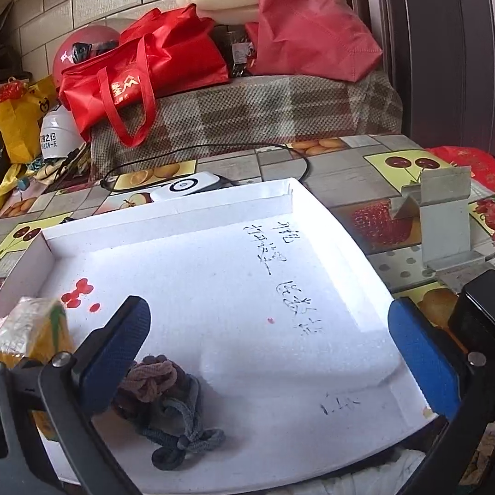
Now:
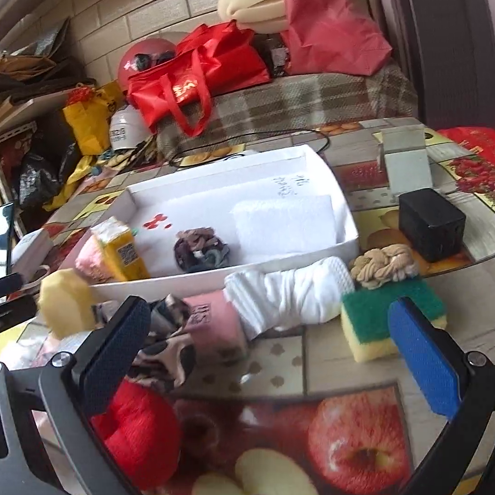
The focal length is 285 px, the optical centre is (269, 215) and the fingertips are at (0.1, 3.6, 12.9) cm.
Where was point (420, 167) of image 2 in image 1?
[459, 223]
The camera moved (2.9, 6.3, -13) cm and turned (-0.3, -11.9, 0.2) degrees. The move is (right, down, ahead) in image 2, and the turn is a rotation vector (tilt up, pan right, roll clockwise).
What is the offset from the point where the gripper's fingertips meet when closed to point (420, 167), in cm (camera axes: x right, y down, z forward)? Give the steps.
In image 1: (459, 223)
Lens distortion: too large to triangulate
Depth by eye ≈ 30.3 cm
Right of the camera ≈ 18.0 cm
Down from the camera ≈ -5.8 cm
From the fingertips = (right, down, depth) − fingertips = (18.0, -5.8, 30.3) − (0.1, 3.6, 12.9) = (17.9, -9.4, 17.4) cm
Between the fingers? no
